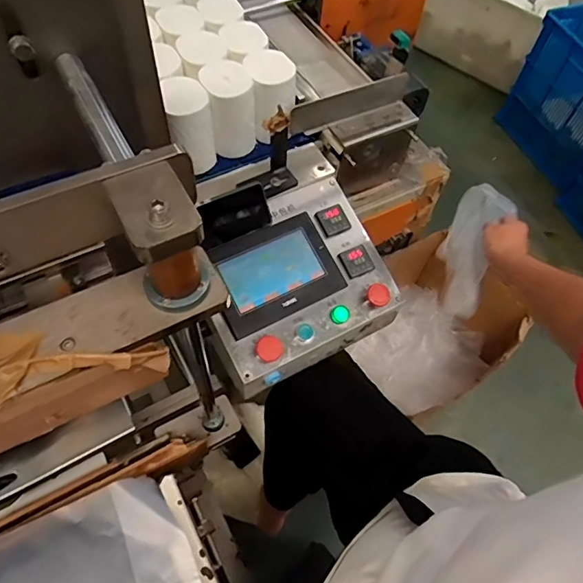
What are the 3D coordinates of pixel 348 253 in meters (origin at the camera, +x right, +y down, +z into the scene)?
(0.098, -0.066, 0.817)

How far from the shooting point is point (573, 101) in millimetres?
2003

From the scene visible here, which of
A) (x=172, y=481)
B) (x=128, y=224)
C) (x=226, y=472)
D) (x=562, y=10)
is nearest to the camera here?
(x=128, y=224)

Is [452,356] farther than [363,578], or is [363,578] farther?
[452,356]

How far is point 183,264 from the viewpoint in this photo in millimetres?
367

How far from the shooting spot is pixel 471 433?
1.55 meters

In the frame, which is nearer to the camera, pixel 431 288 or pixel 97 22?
pixel 97 22

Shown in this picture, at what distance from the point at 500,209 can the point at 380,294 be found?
0.26 m

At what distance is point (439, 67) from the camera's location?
2516mm

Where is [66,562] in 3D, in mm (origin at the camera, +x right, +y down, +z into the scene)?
(-254, 307, 549)

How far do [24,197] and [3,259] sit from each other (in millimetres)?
51

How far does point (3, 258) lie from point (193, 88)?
0.49 metres

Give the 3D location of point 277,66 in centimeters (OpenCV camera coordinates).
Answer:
(-2.3, -37.6, 79.3)

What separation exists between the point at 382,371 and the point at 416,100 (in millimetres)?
785

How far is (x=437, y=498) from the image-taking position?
19.19 inches

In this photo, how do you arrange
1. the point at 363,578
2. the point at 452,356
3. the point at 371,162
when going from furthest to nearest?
the point at 452,356 > the point at 371,162 > the point at 363,578

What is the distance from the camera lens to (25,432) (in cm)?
39.3

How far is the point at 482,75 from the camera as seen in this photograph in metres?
2.44

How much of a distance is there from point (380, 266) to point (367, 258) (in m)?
0.03

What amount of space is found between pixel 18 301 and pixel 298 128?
1.879 feet

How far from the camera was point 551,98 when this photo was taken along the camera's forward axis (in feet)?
6.73

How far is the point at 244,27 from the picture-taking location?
0.84m

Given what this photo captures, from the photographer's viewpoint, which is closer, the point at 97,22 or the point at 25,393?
the point at 25,393
